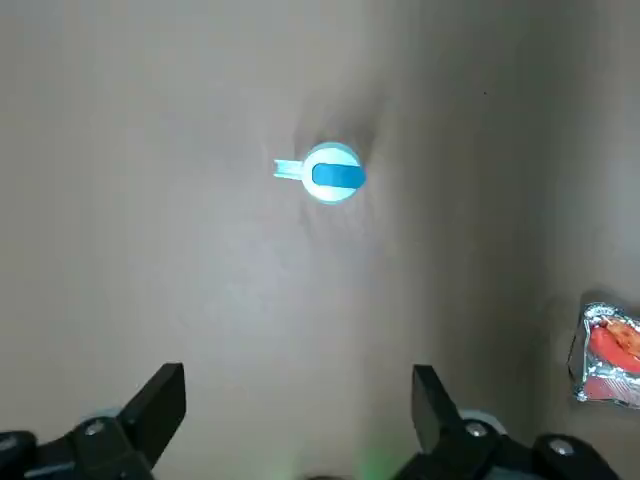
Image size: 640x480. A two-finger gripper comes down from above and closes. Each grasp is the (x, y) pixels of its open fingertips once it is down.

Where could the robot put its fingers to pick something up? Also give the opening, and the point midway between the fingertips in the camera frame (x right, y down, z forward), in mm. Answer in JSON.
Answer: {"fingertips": [[294, 157], [370, 188]], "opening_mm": 88, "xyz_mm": [12, -78, 418]}

